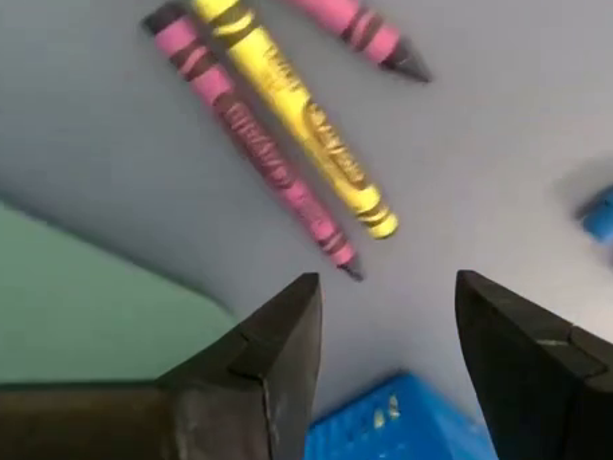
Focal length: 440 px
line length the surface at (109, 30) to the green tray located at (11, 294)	9 centimeters
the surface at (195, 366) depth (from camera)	7 centimeters
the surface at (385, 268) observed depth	14 centimeters
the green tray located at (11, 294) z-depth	14 centimeters
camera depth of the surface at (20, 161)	12 centimeters
